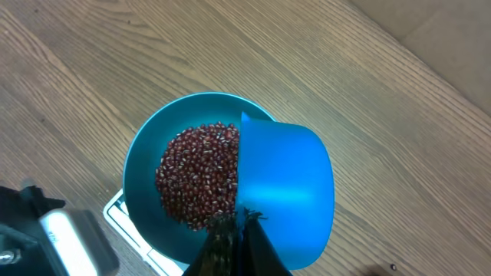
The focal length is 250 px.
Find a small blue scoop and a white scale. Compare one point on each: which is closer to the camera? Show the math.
Small blue scoop: pixel (285, 169), depth ≈ 10.3 cm
White scale: pixel (159, 264), depth ≈ 30.4 cm
Depths: 10.3 < 30.4
Closer: small blue scoop
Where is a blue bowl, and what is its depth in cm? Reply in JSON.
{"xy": [207, 107], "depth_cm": 27.5}
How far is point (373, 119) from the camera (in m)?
0.366
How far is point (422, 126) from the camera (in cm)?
36.9
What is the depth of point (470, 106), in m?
0.379
